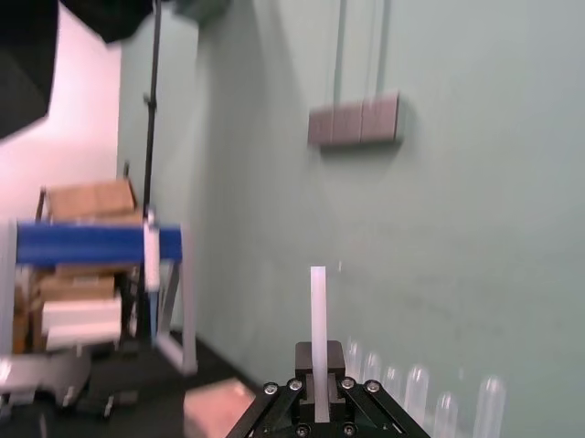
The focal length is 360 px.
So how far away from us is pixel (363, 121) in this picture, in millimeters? 799mm
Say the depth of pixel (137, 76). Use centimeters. 224.8cm
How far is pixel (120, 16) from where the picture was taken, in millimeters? 1271mm
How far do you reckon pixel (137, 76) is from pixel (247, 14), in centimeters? 131.4cm
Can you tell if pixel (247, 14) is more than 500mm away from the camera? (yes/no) yes
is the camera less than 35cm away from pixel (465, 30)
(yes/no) no
